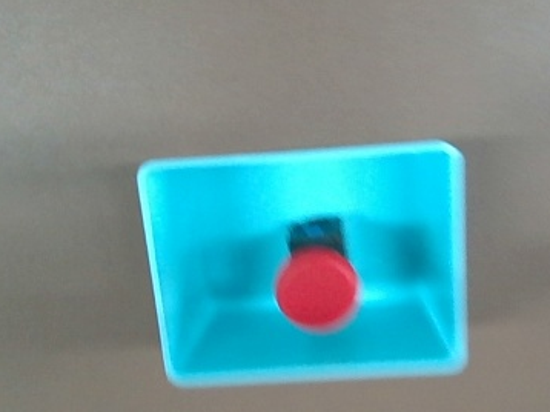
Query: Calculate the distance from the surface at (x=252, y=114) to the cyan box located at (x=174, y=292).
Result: Roughly 10.6 centimetres.
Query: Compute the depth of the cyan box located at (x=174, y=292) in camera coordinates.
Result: 30.1 centimetres or so.
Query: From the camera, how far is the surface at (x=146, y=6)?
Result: I'd estimate 32.7 centimetres.
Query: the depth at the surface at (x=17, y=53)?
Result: That's 34.0 centimetres.
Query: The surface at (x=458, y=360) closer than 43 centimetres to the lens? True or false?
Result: True
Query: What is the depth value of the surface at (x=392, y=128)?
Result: About 32.6 centimetres.
